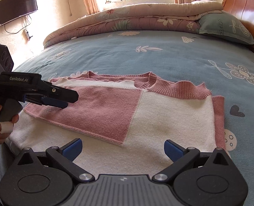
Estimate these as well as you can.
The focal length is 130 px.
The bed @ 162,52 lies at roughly 43 cm from the camera.
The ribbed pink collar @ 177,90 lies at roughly 23 cm from the camera.
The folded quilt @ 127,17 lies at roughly 77 cm from the camera.
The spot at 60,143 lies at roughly 17 cm from the camera.
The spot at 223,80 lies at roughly 27 cm from the camera.
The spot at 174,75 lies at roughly 31 cm from the camera.
